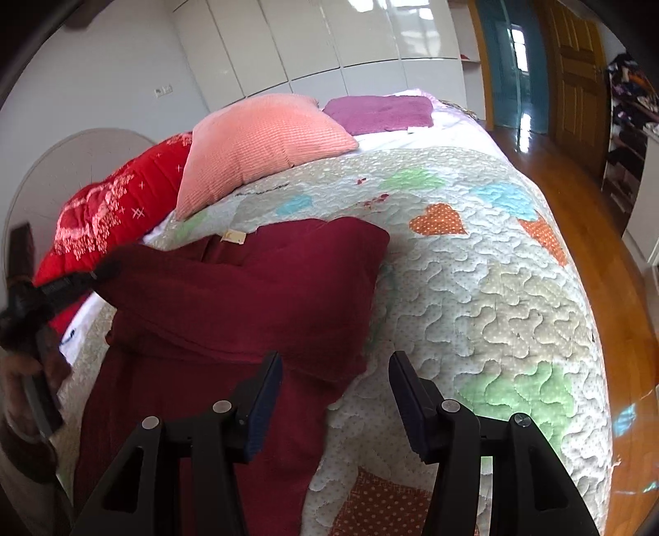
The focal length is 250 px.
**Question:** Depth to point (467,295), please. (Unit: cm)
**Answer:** Estimated at 18.8 cm.

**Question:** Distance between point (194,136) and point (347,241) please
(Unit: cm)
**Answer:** Best guess: 65.7 cm.

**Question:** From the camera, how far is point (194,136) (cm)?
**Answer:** I'd say 54.8 cm.

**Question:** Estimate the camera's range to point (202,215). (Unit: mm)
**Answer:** About 455 mm.

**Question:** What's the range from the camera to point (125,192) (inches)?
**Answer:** I'd estimate 18.2 in.

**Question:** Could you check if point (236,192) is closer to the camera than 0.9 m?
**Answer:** yep

